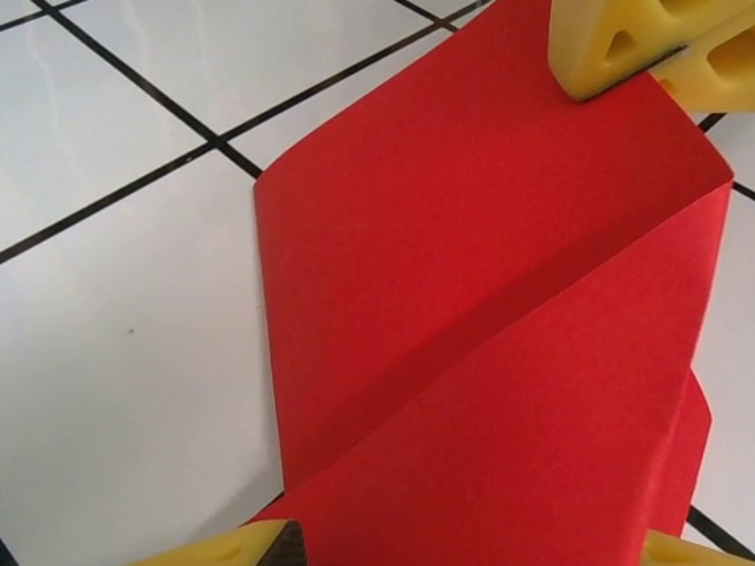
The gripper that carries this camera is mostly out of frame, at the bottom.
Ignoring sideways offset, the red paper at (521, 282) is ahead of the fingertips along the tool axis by 3.2 cm.
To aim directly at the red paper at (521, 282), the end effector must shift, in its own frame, up.
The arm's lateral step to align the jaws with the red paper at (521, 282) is 1.3 cm to the right.
